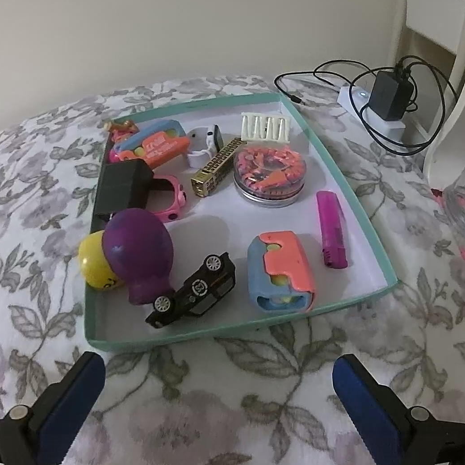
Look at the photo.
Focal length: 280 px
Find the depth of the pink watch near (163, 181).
0.253m, roughly.
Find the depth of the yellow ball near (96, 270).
0.188m, roughly.
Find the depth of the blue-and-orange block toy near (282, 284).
0.167m, roughly.
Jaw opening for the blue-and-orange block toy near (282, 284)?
The blue-and-orange block toy near (282, 284): about 0.042m.
